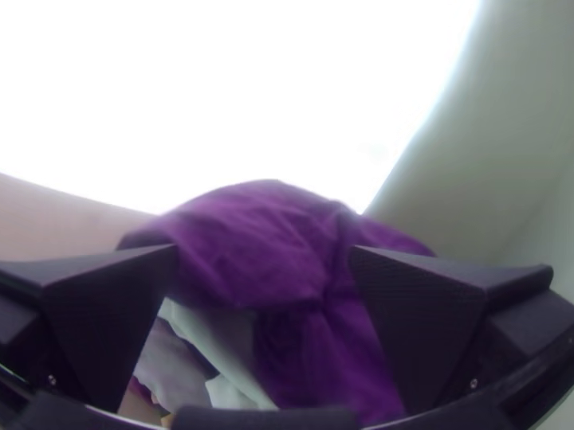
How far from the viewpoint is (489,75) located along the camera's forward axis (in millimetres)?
417

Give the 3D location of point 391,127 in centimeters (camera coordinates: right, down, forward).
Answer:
(24.4, -19.5, 57.9)

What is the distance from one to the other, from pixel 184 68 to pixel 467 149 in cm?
63.0

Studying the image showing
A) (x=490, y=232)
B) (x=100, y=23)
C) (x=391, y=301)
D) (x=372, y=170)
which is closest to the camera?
(x=391, y=301)

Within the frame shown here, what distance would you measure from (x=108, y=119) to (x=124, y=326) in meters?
0.605

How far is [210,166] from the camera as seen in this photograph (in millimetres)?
609

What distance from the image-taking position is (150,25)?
14.82 inches

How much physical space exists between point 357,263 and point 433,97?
0.601 metres

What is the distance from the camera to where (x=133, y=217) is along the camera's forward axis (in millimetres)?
414

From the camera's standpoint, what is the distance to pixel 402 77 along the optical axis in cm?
49.6

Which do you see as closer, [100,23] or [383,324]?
[383,324]

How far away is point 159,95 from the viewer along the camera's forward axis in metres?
0.480

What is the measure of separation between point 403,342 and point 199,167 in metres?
0.604

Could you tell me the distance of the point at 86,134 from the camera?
503 millimetres

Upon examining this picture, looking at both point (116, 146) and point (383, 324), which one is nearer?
point (383, 324)

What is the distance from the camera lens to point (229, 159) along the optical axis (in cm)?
60.2

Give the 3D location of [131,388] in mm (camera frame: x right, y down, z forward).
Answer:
(-177, 216, 239)

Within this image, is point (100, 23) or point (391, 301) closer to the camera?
point (391, 301)

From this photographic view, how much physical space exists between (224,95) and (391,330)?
52.7cm

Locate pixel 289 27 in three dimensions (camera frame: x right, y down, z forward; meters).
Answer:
(0.011, -0.341, 0.417)

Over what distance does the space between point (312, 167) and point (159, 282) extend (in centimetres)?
57.7

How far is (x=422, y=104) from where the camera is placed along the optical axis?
1.770ft

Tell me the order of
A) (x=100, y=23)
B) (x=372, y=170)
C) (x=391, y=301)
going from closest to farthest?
(x=391, y=301)
(x=100, y=23)
(x=372, y=170)
